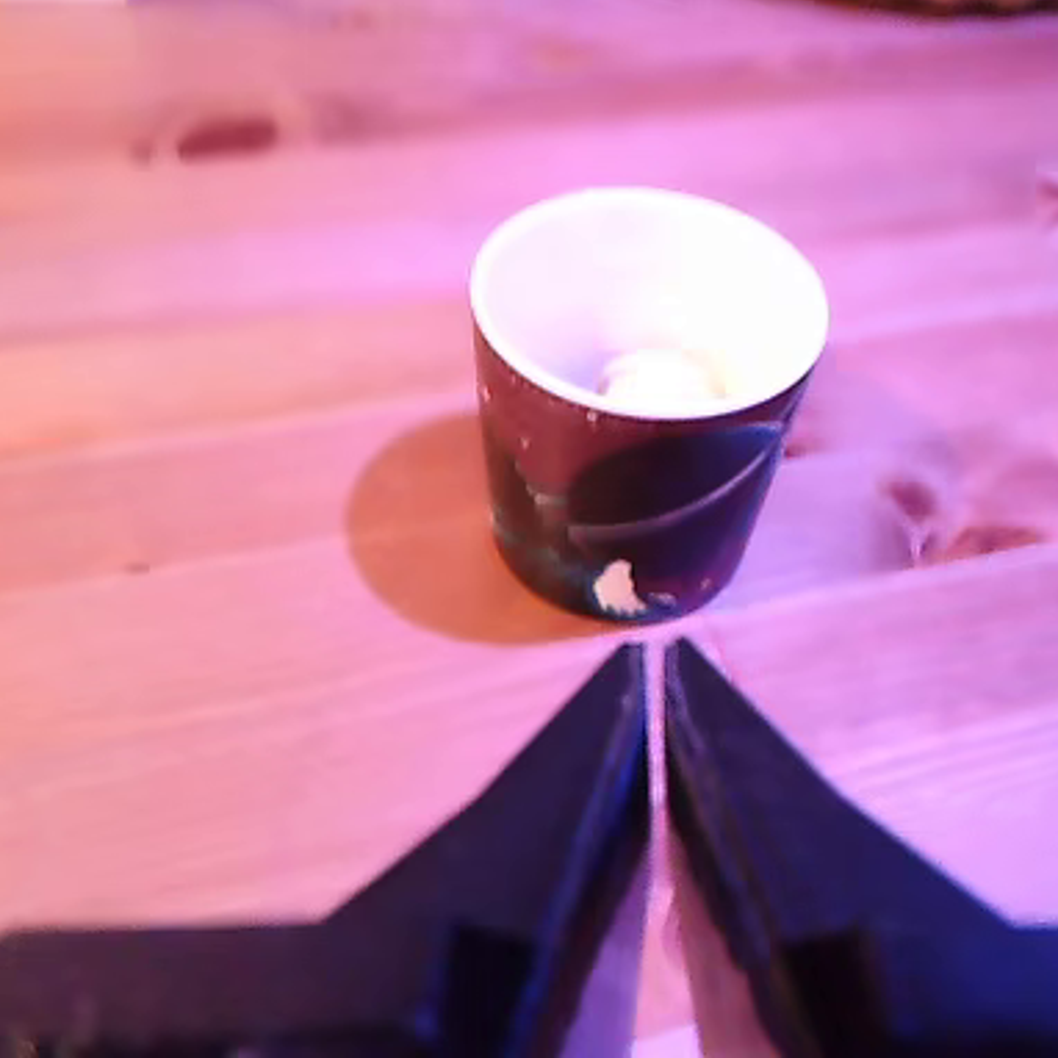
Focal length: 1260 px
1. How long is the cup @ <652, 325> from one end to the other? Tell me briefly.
Somewhere around 4.2 in.
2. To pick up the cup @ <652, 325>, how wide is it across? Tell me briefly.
About 2.7 in, judging by the image.
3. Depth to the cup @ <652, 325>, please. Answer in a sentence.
It's 13.1 in away.
